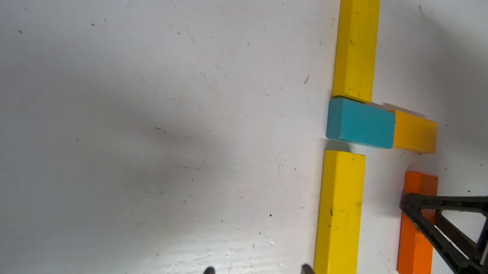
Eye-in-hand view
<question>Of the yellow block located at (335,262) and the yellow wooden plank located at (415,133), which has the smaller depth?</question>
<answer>yellow block</answer>
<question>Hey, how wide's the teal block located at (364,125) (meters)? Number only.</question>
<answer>0.030</answer>
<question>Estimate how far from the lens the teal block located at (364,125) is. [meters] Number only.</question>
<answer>0.185</answer>
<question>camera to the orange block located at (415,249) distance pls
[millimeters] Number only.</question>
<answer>208</answer>
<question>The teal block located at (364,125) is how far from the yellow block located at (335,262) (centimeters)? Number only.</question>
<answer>9.9</answer>
